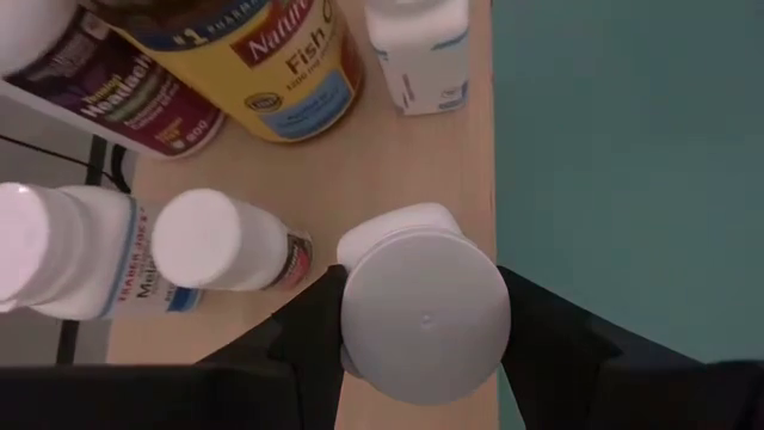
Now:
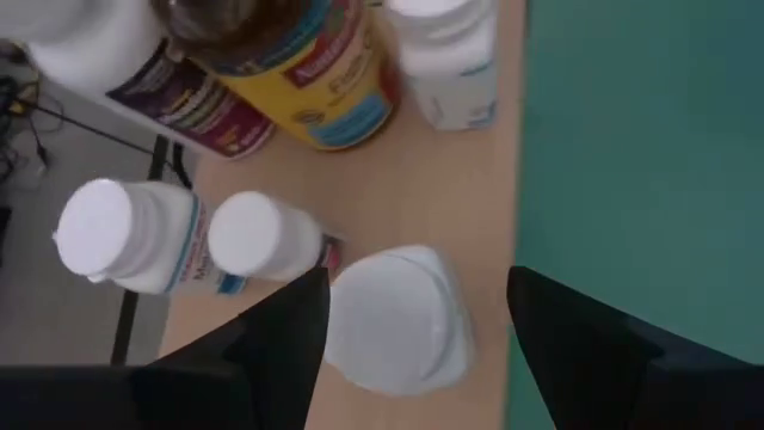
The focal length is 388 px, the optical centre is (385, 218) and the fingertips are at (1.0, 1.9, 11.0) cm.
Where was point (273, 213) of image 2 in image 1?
[230, 210]
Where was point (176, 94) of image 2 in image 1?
[99, 80]
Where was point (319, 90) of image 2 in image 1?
[275, 68]
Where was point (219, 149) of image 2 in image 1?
[159, 147]
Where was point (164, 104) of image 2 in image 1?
[85, 91]
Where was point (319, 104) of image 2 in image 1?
[276, 86]
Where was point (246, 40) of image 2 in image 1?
[185, 6]
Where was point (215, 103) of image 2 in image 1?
[151, 91]
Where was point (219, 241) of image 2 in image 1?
[164, 249]
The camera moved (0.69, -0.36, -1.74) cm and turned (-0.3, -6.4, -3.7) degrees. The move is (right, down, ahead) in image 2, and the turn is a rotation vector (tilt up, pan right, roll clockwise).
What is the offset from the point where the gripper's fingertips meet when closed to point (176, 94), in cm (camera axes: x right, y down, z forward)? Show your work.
Same point in image 1: (99, 80)
Lens distortion: small
Without the rotation = (99, 80) rotated by (0.3, 6.4, 3.7) degrees = (169, 72)
Parallax in y = 72 - 94 = -22 px
Pixels from centre = 72 - 218 = -146 px
Depth = (focal length * move down - pixels from centre * move ahead) / parallax = (388 * (-0.36) - (-146) * (-1.74)) / (-22) = (-139.68 - 254.04) / (-22) = -393.72 / (-22) = 17.9 cm
Right of the camera: about -9.8 cm
Down from the camera: about -5.8 cm
Offset = (right, down, depth) - fingertips = (-9.8, -5.8, 17.9) - (1.0, 1.9, 11.0) = (-10.8, -7.7, 6.9) cm
Is that point where the fingertips would close? no
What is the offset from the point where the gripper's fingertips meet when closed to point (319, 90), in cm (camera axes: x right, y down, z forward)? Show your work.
Same point in image 1: (275, 68)
Lens distortion: small
Without the rotation = (275, 68) rotated by (0.3, 6.4, 3.7) degrees = (330, 64)
Parallax in y = 64 - 90 = -26 px
Pixels from centre = 64 - 218 = -154 px
Depth = (focal length * move down - pixels from centre * move ahead) / parallax = (388 * (-0.36) - (-154) * (-1.74)) / (-26) = (-139.68 - 267.96) / (-26) = -407.64 / (-26) = 15.7 cm
Right of the camera = (x - centre x) * depth / focal length = (319 - 385) * 15.7 / 388 = -2.7 cm
Down from the camera = (y - centre y) * depth / focal length = (90 - 218) * 15.7 / 388 = -5.2 cm
Offset = (right, down, depth) - fingertips = (-2.7, -5.2, 15.7) - (1.0, 1.9, 11.0) = (-3.7, -7.1, 4.7) cm
Is that point where the fingertips would close? no
